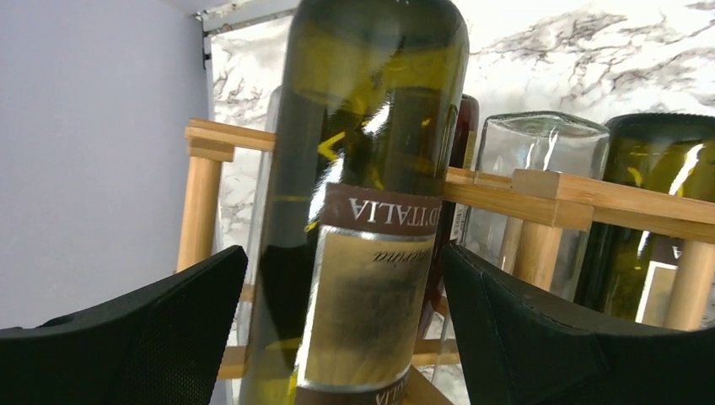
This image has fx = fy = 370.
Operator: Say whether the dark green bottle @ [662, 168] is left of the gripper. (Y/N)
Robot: N
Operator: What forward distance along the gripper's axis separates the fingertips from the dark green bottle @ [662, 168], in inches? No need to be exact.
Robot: 3 inches
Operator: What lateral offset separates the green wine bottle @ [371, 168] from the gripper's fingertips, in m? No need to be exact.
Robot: right: 0.01 meters
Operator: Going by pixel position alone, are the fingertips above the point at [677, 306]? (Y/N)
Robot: Y
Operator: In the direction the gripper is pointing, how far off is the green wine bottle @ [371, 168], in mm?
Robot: 8 millimeters
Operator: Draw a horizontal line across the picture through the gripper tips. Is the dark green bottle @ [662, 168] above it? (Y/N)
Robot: Y
